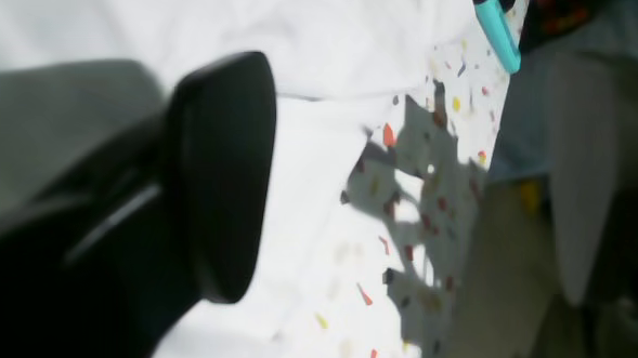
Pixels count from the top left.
Does the gap between the lens and the spot at pixel (233, 144) exceed 48 mm?
Options: Yes | No
Yes

Estimate the distance between the camera and the spot at pixel (316, 164).
Options: 235 mm | 386 mm
235 mm

Is the spot at pixel (248, 326) farther from the camera than the spot at pixel (404, 260), or is it the other way around?
Options: the spot at pixel (248, 326) | the spot at pixel (404, 260)
the spot at pixel (404, 260)

How far does the spot at pixel (404, 260) sit from the spot at pixel (316, 164)?
Options: 30 mm | 64 mm | 135 mm
64 mm

If you measured straight from the spot at pixel (152, 87) to the spot at pixel (248, 326) with a ruler, what would you get?
Options: 42 mm | 11 mm | 81 mm | 22 mm
81 mm

Of the spot at pixel (152, 87) and the spot at pixel (624, 113), is the latter farther from the camera?
Options: Yes | No
No

From the camera, how far is the spot at pixel (396, 37)?
Options: 293 mm | 74 mm | 117 mm | 185 mm
293 mm

